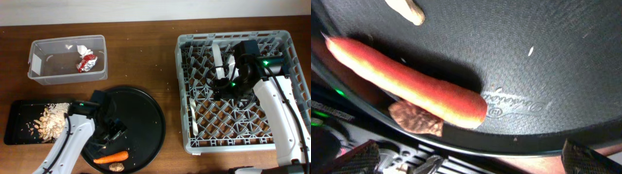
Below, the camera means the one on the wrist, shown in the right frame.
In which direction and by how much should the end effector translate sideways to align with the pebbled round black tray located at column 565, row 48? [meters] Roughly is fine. right by 0.07 meters
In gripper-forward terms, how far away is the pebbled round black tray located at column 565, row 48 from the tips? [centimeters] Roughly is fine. 8 centimeters
